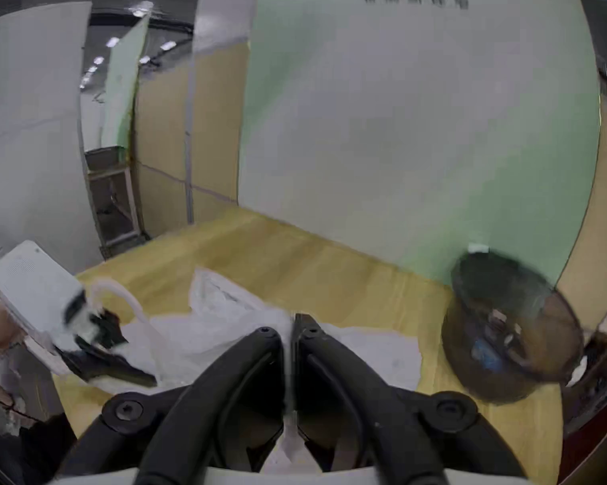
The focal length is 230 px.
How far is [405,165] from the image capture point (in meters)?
0.522

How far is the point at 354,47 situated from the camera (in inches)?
17.67

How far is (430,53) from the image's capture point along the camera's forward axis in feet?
1.193

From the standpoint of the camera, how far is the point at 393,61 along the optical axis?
42.1cm

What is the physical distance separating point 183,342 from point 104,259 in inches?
64.97

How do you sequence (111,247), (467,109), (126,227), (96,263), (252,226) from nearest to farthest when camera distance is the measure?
(467,109), (252,226), (96,263), (111,247), (126,227)

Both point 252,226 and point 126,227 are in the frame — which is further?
point 126,227

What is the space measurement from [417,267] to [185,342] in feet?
1.962

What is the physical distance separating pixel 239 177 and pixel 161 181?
82.3 cm

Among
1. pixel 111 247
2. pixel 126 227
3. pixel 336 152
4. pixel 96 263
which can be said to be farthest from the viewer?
pixel 126 227

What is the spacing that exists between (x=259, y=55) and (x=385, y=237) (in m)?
0.731

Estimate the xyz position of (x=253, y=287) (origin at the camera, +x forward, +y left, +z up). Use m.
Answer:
(0.506, 0.113, -0.104)

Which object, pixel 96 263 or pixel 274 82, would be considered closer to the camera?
pixel 274 82

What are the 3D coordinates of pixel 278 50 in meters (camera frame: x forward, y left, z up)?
(0.551, 0.073, 0.614)

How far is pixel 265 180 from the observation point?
778 mm

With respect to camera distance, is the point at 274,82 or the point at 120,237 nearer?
the point at 274,82

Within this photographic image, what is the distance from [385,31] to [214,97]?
0.708 meters

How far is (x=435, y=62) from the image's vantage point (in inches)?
14.54

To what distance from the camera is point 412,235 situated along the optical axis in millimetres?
579

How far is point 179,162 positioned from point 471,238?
133.0 cm

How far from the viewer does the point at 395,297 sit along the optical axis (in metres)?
0.521

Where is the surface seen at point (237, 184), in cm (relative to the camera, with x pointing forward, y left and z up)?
(86.3, 26.5, 23.3)

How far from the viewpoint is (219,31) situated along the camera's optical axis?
2.047ft
